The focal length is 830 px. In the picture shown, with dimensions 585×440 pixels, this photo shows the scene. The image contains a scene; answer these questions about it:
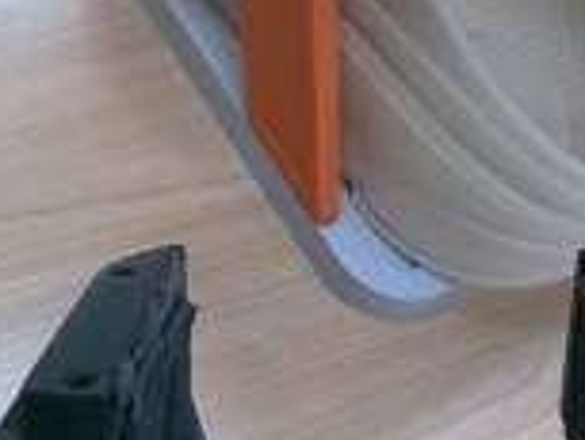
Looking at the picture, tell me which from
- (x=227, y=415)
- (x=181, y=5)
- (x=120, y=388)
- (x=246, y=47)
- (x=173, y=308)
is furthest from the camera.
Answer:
(x=181, y=5)

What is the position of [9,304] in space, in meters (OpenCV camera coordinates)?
(-0.067, 0.020, 0.195)

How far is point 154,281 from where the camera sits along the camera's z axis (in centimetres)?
9.8

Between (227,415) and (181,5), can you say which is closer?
(227,415)

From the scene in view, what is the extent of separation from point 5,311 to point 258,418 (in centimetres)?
6.5

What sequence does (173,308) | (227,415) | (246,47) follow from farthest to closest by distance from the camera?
(246,47) → (227,415) → (173,308)

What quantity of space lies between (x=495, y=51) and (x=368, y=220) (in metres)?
0.059

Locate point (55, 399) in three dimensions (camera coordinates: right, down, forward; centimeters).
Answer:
(-2.1, 1.6, 7.3)

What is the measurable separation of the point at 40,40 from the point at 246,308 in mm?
97

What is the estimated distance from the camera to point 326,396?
0.686 ft

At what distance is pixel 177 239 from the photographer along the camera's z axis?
0.719ft

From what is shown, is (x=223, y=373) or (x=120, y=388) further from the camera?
(x=223, y=373)

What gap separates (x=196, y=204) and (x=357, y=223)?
1.73 inches

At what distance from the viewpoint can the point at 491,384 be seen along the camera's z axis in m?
0.227

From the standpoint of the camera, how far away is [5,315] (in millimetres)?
194

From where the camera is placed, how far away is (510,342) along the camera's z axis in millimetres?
236

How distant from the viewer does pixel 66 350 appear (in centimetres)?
8.2

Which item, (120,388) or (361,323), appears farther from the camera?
(361,323)

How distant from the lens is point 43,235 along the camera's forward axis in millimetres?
208

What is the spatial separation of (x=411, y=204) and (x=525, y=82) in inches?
2.01

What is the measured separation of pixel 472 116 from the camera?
7.61 inches

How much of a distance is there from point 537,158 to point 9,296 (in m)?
0.127

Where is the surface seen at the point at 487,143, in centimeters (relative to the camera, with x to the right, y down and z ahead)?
(4.5, -1.7, 19.3)
